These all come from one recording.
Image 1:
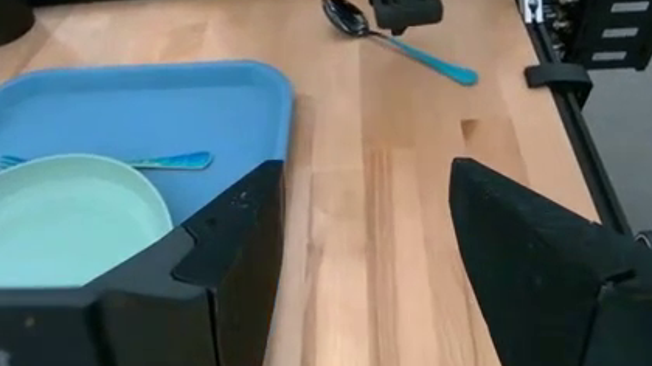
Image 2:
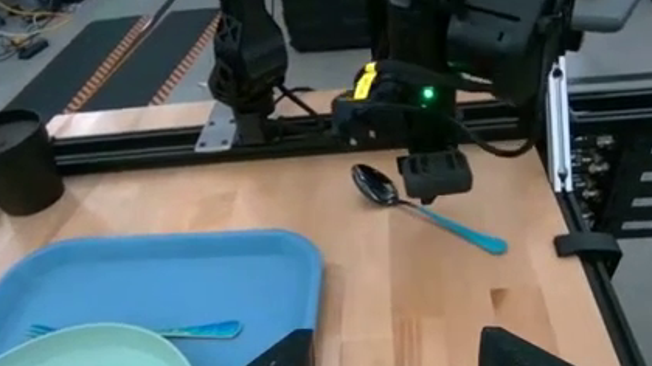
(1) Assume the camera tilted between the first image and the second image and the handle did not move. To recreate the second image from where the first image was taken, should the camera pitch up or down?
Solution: up
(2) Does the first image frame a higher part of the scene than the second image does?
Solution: no
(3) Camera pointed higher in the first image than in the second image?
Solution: no
